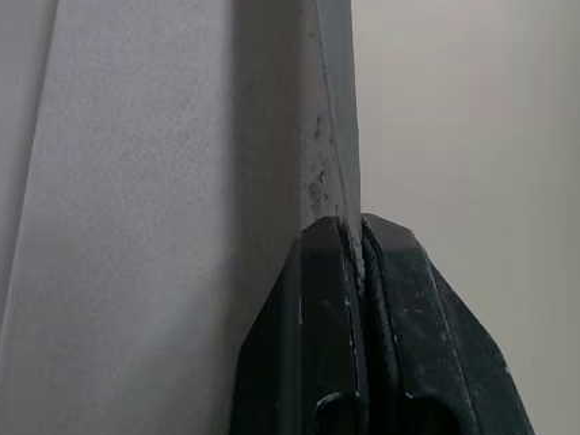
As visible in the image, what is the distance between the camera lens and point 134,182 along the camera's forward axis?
0.366 feet

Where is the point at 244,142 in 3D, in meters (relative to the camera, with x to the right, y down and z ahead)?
(-0.010, -0.016, 0.116)

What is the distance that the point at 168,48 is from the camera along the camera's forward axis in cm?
12.3

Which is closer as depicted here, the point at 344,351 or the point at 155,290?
the point at 344,351

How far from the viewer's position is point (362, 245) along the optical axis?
7.7 centimetres

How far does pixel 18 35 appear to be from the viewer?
0.132 m

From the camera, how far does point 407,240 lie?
0.076 meters

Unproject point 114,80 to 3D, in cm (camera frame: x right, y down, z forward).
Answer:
(-4.0, -3.1, 12.0)

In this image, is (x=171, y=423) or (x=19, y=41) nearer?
(x=171, y=423)

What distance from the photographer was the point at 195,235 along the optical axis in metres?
0.108

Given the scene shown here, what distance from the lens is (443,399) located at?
5.8 cm

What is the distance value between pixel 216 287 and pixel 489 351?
0.055 metres

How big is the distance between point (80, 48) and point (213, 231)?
57 millimetres

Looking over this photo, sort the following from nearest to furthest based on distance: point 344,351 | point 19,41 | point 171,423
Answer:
point 344,351, point 171,423, point 19,41

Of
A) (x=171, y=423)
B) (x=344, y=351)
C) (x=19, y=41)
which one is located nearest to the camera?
(x=344, y=351)

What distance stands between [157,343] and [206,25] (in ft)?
0.242

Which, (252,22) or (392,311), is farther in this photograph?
(252,22)

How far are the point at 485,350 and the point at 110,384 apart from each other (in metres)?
0.066

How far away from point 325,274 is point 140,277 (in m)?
0.047

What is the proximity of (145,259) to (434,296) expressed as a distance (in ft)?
0.195

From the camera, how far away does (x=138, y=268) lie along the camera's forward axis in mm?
105

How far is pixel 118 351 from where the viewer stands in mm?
99

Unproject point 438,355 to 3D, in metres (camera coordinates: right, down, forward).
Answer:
(0.017, 0.016, 0.061)
